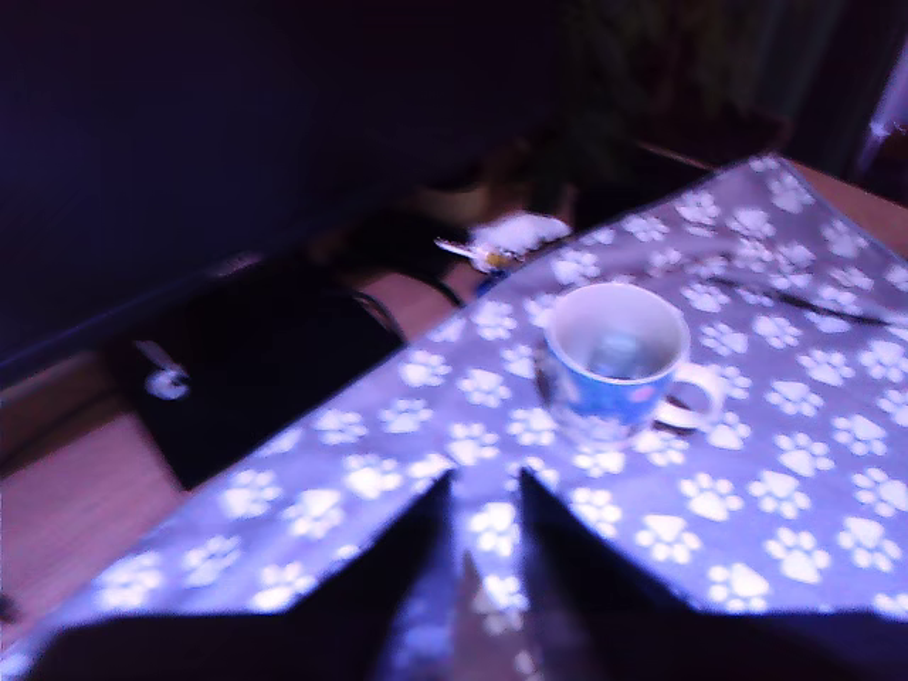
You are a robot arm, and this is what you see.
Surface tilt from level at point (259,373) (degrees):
1
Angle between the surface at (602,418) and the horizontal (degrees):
87
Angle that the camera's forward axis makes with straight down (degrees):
41
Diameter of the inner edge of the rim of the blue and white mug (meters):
0.078
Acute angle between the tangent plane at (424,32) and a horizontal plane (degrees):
89
